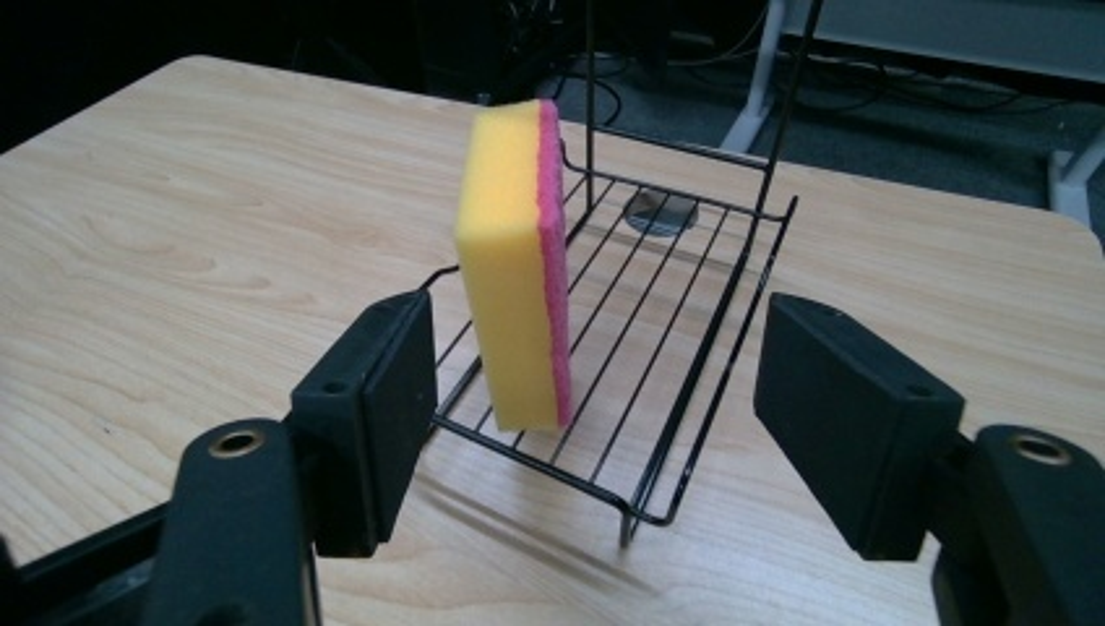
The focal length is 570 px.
width of the yellow-and-pink sponge?
a) 0.9 cm
b) 5.6 cm
c) 1.7 cm
d) 3.0 cm
d) 3.0 cm
I'd like the real length of the yellow-and-pink sponge, please.
a) 5.5 cm
b) 12.2 cm
c) 8.2 cm
b) 12.2 cm
